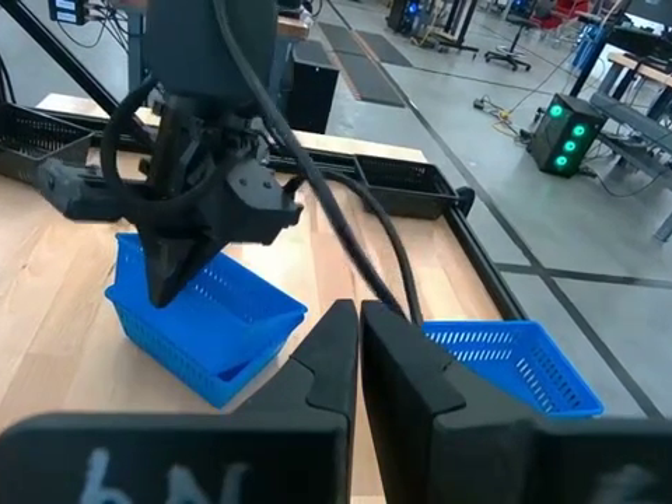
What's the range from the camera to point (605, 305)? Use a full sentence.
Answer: The z-distance from the camera to point (605, 305) is 230 cm.
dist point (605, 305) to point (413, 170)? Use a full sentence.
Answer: Measured point to point, point (605, 305) and point (413, 170) are 194 cm apart.
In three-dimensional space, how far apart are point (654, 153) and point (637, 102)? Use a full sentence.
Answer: The segment joining point (654, 153) and point (637, 102) has a length of 42 cm.
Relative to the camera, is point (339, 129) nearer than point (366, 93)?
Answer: yes
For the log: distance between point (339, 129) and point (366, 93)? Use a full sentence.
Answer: The estimated distance from point (366, 93) to point (339, 129) is 98 cm.
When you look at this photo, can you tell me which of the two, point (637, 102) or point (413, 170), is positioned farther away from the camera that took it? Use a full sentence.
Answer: Comparing how far point (637, 102) and point (413, 170) are from the camera, the farther is point (637, 102).
